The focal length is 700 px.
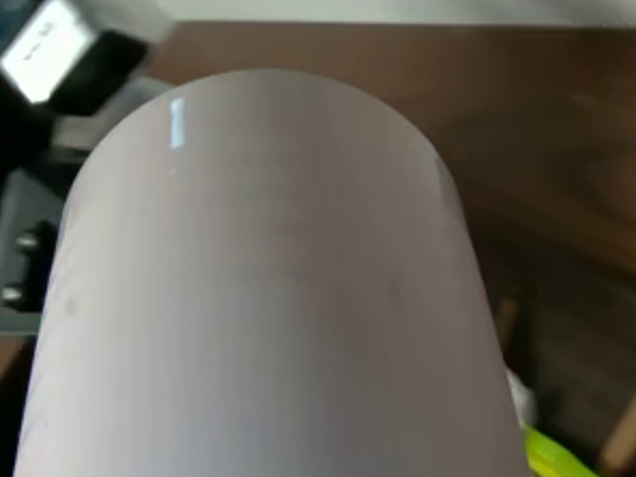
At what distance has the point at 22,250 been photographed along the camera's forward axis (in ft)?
0.826

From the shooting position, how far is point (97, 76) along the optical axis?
0.270 m

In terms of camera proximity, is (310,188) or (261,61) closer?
(310,188)

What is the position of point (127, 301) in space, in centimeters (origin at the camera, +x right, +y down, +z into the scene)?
(-2.2, 0.7, 7.8)

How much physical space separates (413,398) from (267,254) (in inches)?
0.88

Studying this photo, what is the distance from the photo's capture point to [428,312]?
82 millimetres

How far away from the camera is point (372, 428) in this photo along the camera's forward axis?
69 mm

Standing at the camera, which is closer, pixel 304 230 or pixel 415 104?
pixel 304 230

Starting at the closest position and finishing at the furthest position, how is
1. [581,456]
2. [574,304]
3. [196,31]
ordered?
[581,456] → [574,304] → [196,31]

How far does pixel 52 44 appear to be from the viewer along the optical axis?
255mm

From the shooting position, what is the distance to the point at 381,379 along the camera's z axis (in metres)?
0.073

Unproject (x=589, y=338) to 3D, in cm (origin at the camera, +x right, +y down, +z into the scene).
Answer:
(14.1, 5.2, 36.6)

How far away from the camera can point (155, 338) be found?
7.4 cm

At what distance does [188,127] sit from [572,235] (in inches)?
14.11

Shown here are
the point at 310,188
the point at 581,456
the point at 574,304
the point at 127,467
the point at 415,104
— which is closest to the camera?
the point at 127,467

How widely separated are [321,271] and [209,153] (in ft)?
0.075

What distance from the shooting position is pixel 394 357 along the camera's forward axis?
2.95 inches

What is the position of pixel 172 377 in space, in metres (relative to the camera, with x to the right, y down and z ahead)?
(-0.015, 0.014, 0.070)

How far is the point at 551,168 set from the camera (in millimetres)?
448

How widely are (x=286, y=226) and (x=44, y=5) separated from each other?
21.5 cm

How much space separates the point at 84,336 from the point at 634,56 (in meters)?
0.455

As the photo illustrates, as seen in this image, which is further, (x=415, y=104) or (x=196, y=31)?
(x=196, y=31)

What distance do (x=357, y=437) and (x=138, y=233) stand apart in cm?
3.7
